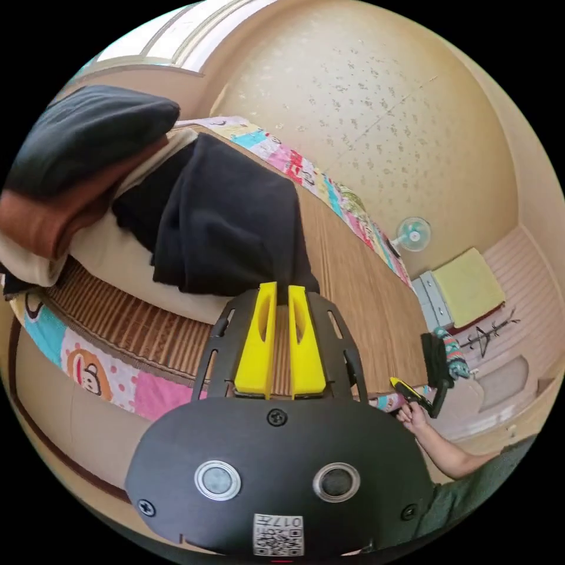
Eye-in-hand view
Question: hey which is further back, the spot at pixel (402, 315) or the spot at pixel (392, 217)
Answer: The spot at pixel (392, 217).

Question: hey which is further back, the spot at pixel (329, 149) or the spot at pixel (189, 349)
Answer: The spot at pixel (329, 149).

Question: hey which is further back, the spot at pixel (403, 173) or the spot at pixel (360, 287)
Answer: The spot at pixel (403, 173).

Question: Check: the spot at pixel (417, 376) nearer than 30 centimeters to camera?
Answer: No.

